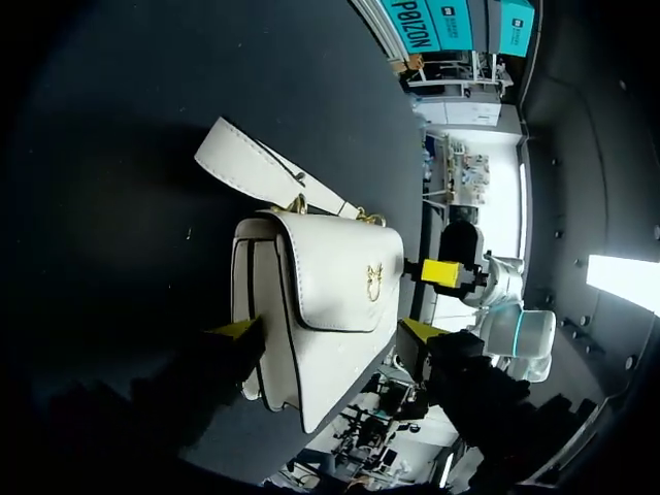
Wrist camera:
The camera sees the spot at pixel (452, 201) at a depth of 391.5 cm.
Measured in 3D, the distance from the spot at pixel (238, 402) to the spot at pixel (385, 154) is 39.2 cm.
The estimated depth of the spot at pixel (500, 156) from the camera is 341.6 cm.
